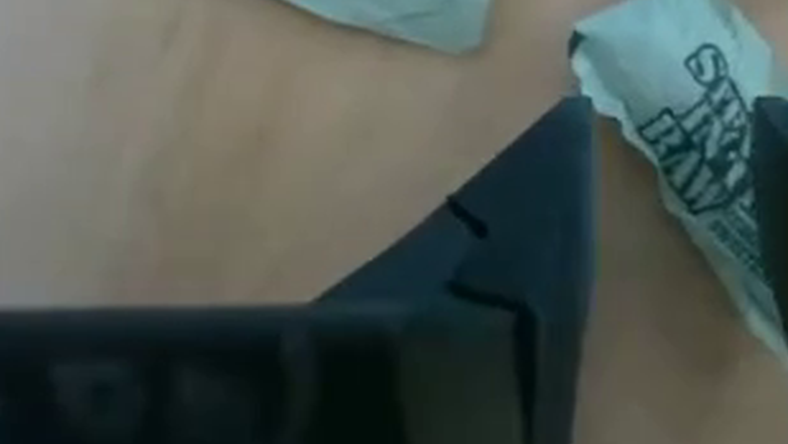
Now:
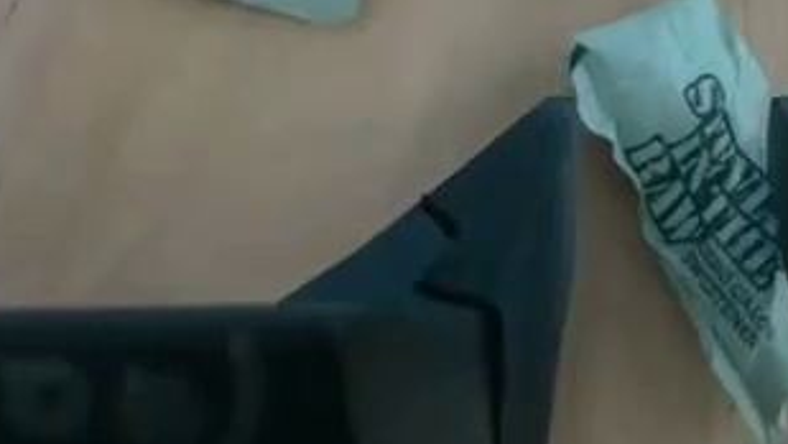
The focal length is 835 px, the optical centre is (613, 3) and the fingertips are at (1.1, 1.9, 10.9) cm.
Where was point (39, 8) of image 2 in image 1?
[194, 38]
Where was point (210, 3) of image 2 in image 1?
[349, 33]
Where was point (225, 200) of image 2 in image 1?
[362, 216]
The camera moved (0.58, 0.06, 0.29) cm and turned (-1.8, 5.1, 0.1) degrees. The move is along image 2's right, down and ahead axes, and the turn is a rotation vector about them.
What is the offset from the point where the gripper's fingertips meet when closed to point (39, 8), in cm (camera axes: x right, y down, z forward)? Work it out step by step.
Match in image 1: (194, 38)
Lens distortion: small
Corrected for the turn = (194, 38) rotated by (1.8, -5.1, -0.1) degrees = (97, 14)
Disparity in x = 97 - 39 = 58 px
Pixels from centre = 97 - 613 = -516 px
Depth = (focal length · move right - pixels from centre · move ahead) / disparity = (835 · 0.58 - (-516) · 0.29) / 58 = (484.3 - (-149.64)) / 58 = 633.94 / 58 = 10.9 cm
Right of the camera = (x - centre x) · depth / focal length = (39 - 613) · 10.9 / 835 = -7.5 cm
Down from the camera = (y - centre y) · depth / focal length = (8 - 3) · 10.9 / 835 = 0.1 cm
From the fingertips = (right, down, depth) - fingertips = (-7.5, 0.1, 10.9) - (1.1, 1.9, 10.9) = (-8.6, -1.8, 0.0) cm
Between the fingers? no
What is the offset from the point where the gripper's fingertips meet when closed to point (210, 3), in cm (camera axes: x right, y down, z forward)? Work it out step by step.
Match in image 1: (349, 33)
Lens distortion: small
Corrected for the turn = (349, 33) rotated by (1.8, -5.1, -0.1) degrees = (265, 8)
Disparity in x = 265 - 210 = 55 px
Pixels from centre = 265 - 613 = -348 px
Depth = (focal length · move right - pixels from centre · move ahead) / disparity = (835 · 0.58 - (-348) · 0.29) / 55 = (484.3 - (-100.92)) / 55 = 585.22 / 55 = 10.6 cm
Right of the camera = (x - centre x) · depth / focal length = (210 - 613) · 10.6 / 835 = -5.1 cm
Down from the camera = (y - centre y) · depth / focal length = (3 - 3) · 10.6 / 835 = 0.0 cm
From the fingertips = (right, down, depth) - fingertips = (-5.1, 0.0, 10.6) - (1.1, 1.9, 10.9) = (-6.2, -1.9, -0.3) cm
Between the fingers? no
